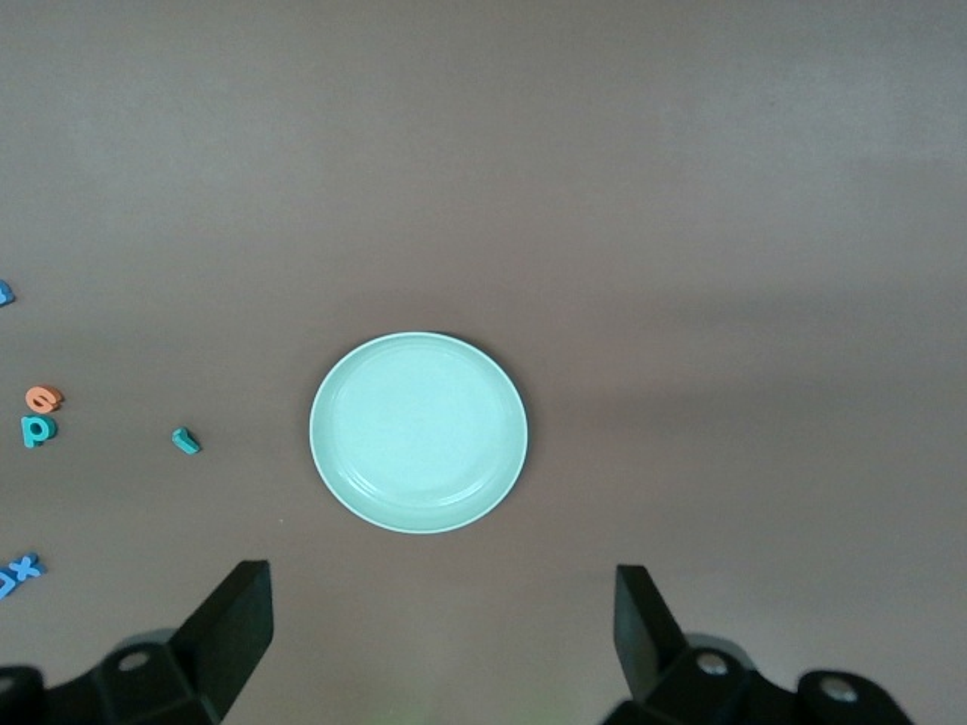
Tell me how far the end effector's fingertips are from the blue plate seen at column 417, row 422.

Something like 15.4 in.

